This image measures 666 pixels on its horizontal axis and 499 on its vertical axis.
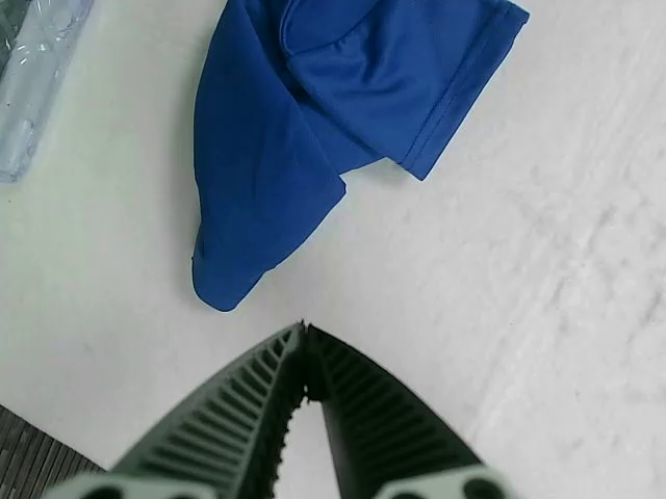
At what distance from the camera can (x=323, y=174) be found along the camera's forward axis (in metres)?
0.247

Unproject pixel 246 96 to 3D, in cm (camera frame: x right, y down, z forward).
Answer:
(-4.8, -8.3, 25.4)

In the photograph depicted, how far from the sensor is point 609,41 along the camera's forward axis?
265mm

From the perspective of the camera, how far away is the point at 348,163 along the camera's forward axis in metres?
0.266

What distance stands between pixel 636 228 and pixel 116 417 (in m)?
0.346

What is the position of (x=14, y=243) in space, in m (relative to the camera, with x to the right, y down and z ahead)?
(-0.231, -0.005, 0.340)

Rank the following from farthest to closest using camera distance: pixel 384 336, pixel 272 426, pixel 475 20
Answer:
pixel 384 336, pixel 475 20, pixel 272 426

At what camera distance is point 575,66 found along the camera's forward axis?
0.268 meters

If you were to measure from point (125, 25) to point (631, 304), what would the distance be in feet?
1.197

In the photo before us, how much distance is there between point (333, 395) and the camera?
10.0cm

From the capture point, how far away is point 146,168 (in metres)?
0.320

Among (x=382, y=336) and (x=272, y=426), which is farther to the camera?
(x=382, y=336)

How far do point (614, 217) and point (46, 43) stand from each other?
374 millimetres

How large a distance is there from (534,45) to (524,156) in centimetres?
6.4

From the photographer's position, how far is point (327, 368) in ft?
0.357

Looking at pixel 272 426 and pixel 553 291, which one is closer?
pixel 272 426

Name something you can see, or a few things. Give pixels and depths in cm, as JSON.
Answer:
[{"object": "blue shirt", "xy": [302, 135], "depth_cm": 24.6}]

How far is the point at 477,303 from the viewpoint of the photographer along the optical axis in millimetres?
277
